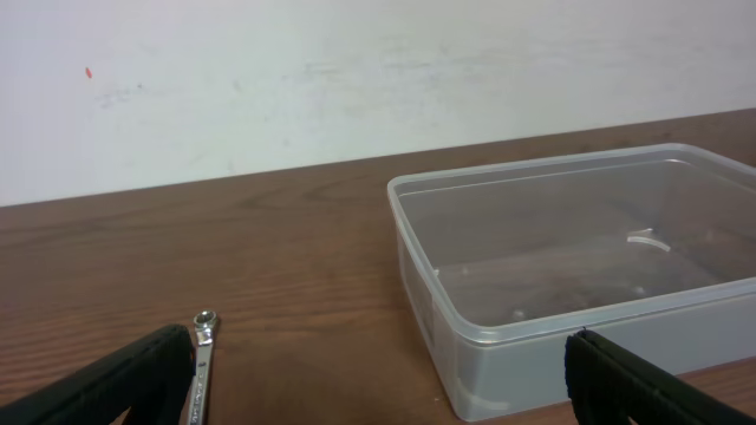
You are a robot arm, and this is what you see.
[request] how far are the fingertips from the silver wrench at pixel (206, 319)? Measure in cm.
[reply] 28.5
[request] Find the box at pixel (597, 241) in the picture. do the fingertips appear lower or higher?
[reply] lower
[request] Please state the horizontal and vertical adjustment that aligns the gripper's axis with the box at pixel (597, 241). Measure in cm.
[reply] 23.3 right, 13.6 down
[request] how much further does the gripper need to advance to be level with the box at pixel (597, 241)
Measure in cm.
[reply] 28.7
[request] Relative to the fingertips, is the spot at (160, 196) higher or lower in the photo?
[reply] higher
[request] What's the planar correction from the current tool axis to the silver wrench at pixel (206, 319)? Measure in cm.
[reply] 15.1 left, 15.6 down
